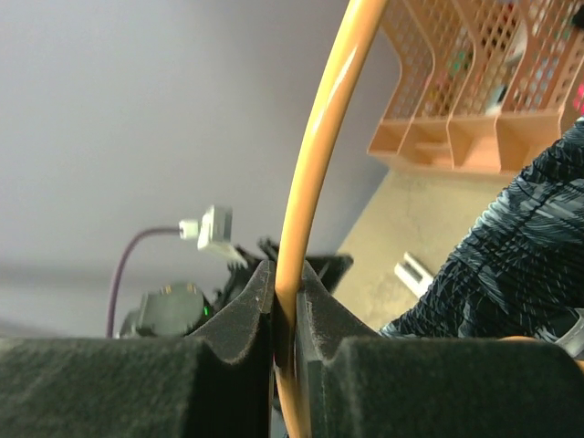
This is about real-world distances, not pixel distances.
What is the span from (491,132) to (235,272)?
0.417m

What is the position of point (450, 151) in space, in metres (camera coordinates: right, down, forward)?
(0.246, -0.105, 0.617)

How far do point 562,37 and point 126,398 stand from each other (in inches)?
28.33

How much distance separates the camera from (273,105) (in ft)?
2.335

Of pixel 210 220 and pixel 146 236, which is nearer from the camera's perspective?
pixel 210 220

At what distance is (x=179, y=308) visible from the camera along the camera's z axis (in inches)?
14.40

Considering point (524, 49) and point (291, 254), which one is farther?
point (524, 49)

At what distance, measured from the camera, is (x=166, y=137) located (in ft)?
2.201

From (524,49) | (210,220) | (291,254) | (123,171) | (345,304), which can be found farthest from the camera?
(345,304)

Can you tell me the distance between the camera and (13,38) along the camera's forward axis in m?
0.556

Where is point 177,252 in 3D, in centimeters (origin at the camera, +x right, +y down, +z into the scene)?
(-21.8, 6.4, 75.2)

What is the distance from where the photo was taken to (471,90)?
66.8 centimetres

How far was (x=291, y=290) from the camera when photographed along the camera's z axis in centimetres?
10.5

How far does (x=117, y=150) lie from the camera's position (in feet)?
2.138

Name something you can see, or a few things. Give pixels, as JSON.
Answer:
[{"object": "orange hanger", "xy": [324, 119]}, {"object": "dark blue-grey patterned shorts", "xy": [533, 219]}]

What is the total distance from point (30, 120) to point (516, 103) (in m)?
0.723

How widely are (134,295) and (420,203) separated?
0.558 m

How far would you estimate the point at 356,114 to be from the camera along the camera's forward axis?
30.47 inches
